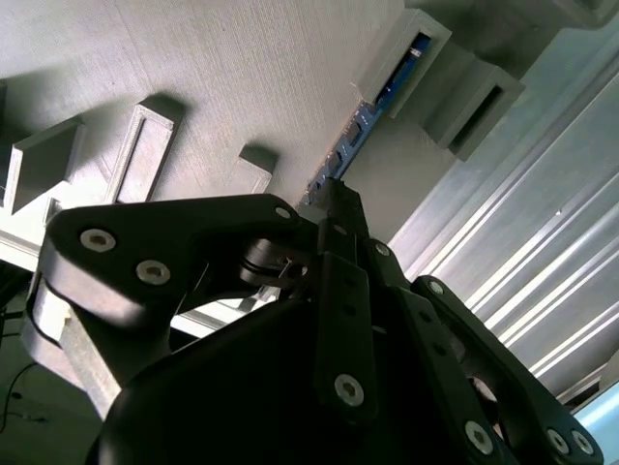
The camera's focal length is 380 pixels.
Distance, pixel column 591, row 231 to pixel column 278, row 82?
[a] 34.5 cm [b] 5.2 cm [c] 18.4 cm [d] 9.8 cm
c
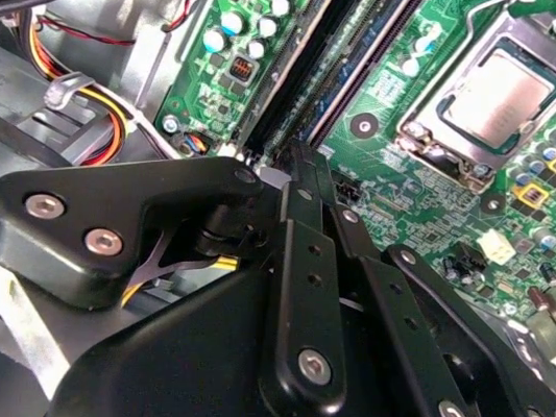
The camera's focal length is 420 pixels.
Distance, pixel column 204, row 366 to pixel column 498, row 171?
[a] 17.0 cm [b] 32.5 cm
a
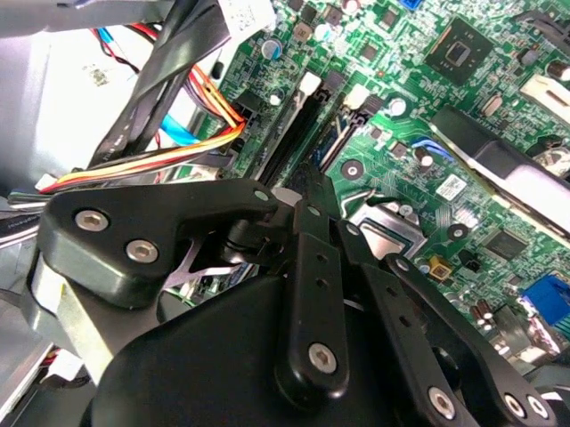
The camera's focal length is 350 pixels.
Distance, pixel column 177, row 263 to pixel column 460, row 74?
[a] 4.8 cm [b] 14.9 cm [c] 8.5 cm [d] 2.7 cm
b
